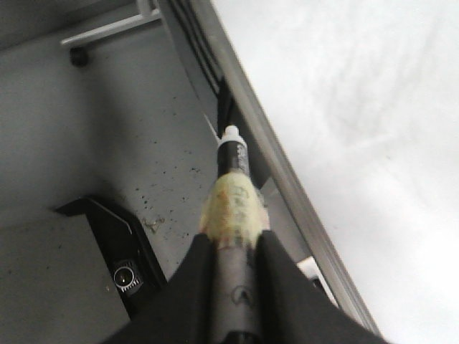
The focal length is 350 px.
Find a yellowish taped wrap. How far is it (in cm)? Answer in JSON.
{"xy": [234, 218], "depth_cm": 11.6}
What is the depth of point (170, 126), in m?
1.161
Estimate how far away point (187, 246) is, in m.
1.063
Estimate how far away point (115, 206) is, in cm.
103.3
